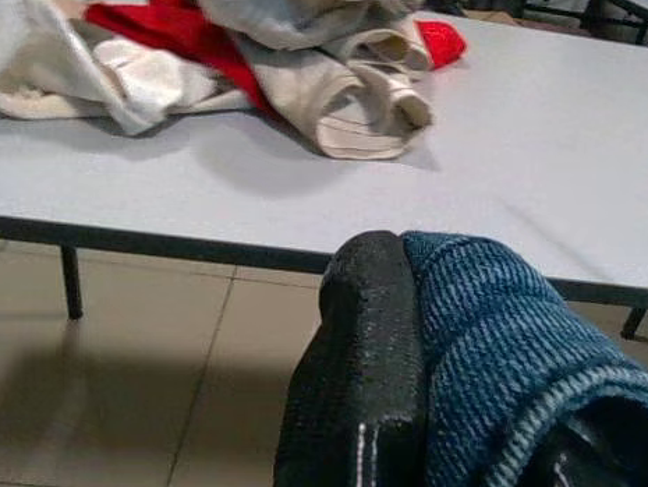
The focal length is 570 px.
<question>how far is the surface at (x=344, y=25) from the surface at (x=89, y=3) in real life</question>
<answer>about 0.196 metres</answer>
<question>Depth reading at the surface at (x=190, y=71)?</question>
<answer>about 0.431 metres</answer>
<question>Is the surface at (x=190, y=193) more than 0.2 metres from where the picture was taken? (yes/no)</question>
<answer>yes</answer>
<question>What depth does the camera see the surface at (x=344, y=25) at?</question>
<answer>about 0.473 metres</answer>
